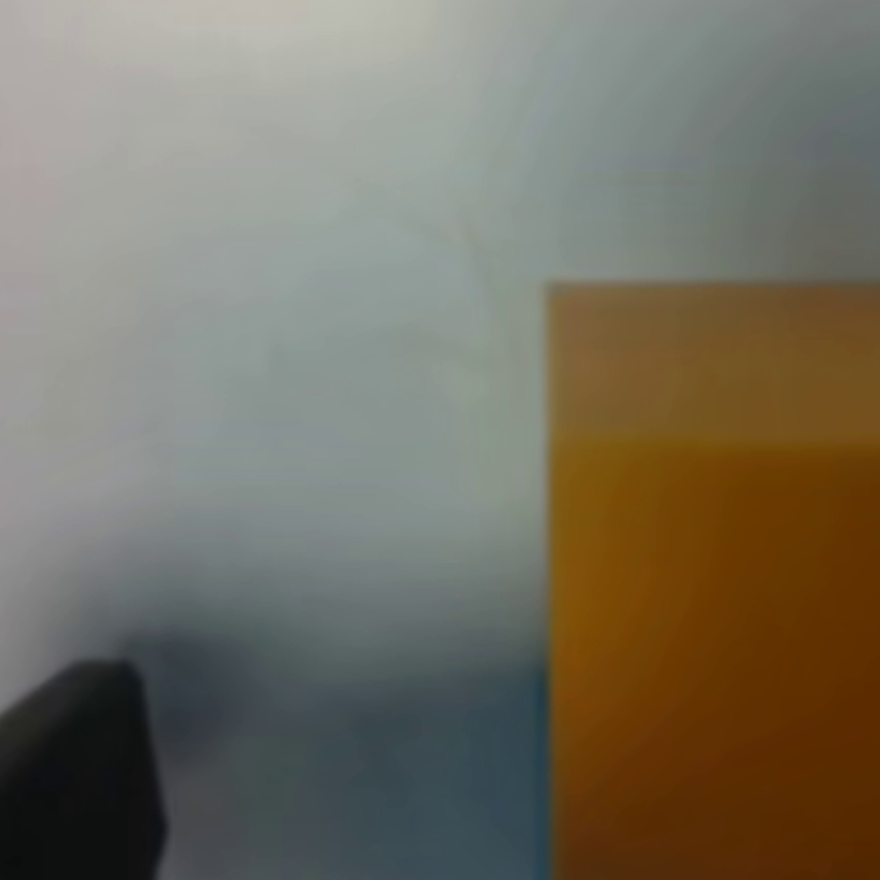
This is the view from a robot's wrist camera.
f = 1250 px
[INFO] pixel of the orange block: (x=839, y=572)
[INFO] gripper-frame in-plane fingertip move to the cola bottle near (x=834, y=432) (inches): can't see any cola bottle
